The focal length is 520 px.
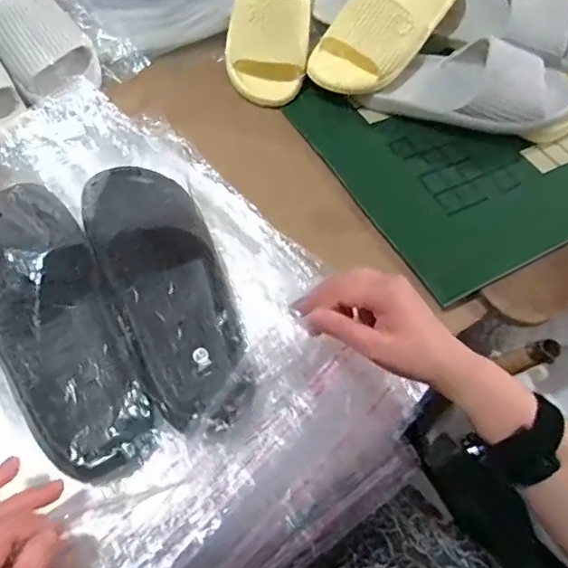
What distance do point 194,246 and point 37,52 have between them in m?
0.34

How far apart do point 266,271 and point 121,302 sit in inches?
5.99

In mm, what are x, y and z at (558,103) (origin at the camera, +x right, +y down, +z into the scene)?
(336, -227, 681)

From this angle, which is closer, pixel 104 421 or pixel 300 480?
pixel 104 421

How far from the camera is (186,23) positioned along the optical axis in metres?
0.66

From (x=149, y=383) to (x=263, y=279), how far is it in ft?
0.51

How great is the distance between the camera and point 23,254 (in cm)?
40.0

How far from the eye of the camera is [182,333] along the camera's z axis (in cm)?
44.8

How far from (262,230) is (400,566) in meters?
0.35

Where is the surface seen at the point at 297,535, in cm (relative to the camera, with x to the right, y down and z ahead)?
(0.7, 19.8, 44.1)

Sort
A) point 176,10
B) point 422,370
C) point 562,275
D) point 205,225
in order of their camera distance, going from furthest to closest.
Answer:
point 176,10 > point 562,275 > point 205,225 > point 422,370

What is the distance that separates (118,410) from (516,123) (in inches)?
22.96

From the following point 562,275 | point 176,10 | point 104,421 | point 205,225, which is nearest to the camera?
point 104,421

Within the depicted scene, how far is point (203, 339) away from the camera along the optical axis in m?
0.45

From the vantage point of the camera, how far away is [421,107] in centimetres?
69.3

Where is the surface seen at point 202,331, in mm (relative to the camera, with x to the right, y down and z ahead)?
(-73, 40, 454)

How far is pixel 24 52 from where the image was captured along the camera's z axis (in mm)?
565

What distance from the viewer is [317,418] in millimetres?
477

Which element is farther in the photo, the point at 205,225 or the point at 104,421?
the point at 205,225

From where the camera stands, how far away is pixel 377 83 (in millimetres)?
662

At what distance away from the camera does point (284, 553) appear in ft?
1.43

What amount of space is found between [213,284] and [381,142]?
0.30m
